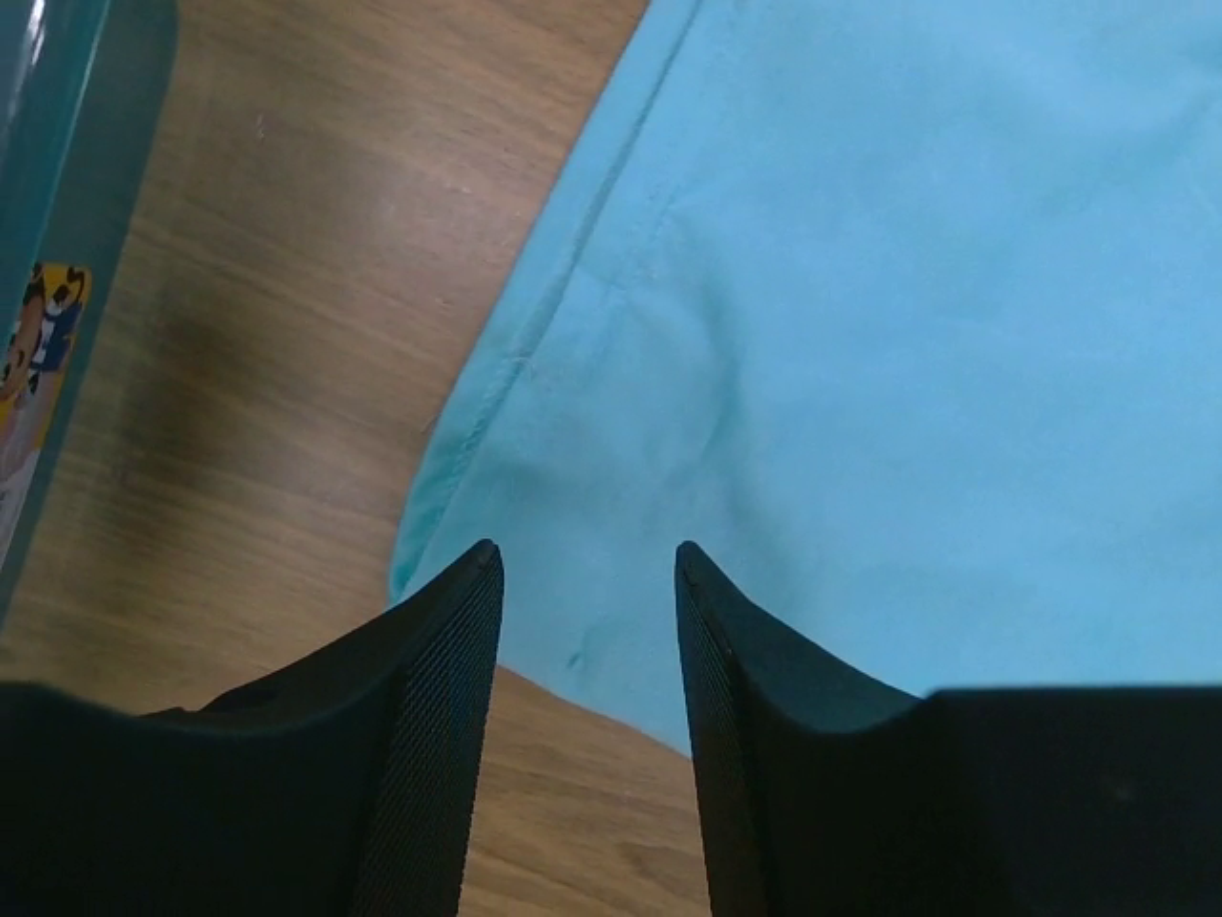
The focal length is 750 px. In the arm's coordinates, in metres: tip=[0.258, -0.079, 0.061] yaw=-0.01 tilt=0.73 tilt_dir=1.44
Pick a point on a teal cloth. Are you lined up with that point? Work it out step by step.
Teal cloth: pixel (860, 314)
Where the gripper would land if lowered vertically: (571, 511)
Error right in the image ≈ 0.075 m
Error up in the image ≈ 0.052 m
Image right, in the arm's axes = (cos(yaw), sin(yaw)) = (cos(-0.01), sin(-0.01)) = (1.000, -0.010)
Image up, in the arm's axes = (-sin(yaw), cos(yaw)) = (0.010, 1.000)
Move = error right × image right + error up × image up = 0.075 × (1.000, -0.010) + 0.052 × (0.010, 1.000) = (0.076, 0.051) m
New position = tip + move = (0.258, -0.079) + (0.076, 0.051) = (0.334, -0.028) m
Length of the move = √(0.076² + 0.051²) = 0.092 m
Lined up (within 0.02 m)? 0.092 ≥ 0.02, so no
